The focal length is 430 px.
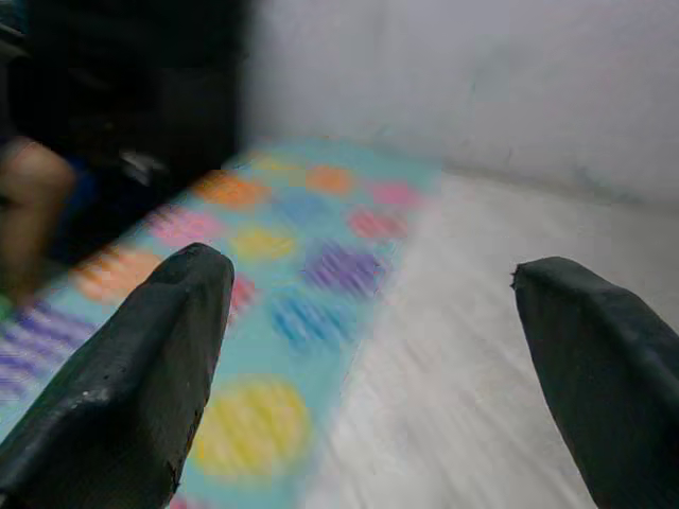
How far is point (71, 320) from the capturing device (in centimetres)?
59.1

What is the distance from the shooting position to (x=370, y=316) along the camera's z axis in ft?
2.158

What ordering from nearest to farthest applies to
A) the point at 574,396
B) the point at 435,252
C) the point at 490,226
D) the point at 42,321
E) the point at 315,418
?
the point at 574,396 → the point at 315,418 → the point at 42,321 → the point at 435,252 → the point at 490,226

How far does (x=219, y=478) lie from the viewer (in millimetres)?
427

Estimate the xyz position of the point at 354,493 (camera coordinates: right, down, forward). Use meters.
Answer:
(0.015, 0.245, 0.430)

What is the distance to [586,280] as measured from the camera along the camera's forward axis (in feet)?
0.273

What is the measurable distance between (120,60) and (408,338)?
2.828 feet

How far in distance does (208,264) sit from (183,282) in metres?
0.011

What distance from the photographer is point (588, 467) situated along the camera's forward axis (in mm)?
77

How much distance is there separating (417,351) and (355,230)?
0.327 m

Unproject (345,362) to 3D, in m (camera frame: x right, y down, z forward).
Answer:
(0.008, 0.151, 0.576)

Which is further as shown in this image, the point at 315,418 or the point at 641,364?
the point at 315,418

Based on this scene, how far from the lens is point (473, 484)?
44.8 cm

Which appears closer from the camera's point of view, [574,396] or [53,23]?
[574,396]

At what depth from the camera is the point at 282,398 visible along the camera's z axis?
51.6 cm

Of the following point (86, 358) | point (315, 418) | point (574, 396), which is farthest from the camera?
point (315, 418)

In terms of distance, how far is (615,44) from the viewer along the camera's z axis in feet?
3.140

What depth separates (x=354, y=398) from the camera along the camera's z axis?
0.528m

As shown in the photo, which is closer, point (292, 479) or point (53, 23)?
point (292, 479)

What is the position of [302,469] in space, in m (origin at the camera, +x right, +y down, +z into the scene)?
(-0.038, 0.228, 0.446)

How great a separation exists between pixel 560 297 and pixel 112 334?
79 mm

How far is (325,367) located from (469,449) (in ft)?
0.643

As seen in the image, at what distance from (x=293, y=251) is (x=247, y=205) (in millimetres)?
190
